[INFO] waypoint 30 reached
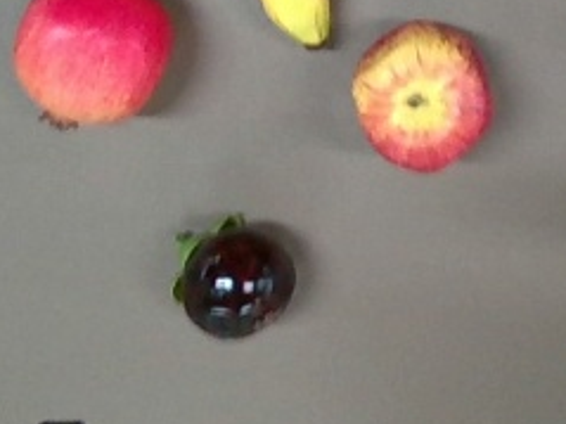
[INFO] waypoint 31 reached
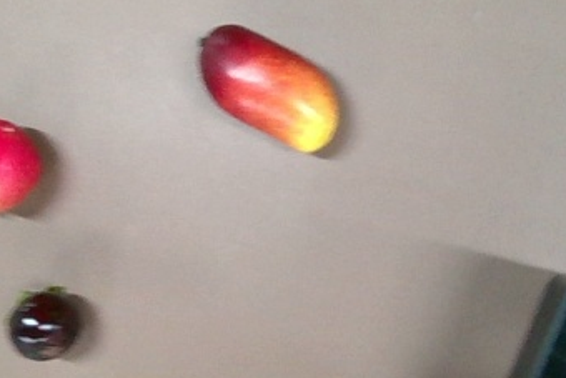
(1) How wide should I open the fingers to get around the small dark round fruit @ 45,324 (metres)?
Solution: 0.060 meters.
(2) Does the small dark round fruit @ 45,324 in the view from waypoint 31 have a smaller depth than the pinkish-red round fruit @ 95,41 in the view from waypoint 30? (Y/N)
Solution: N.
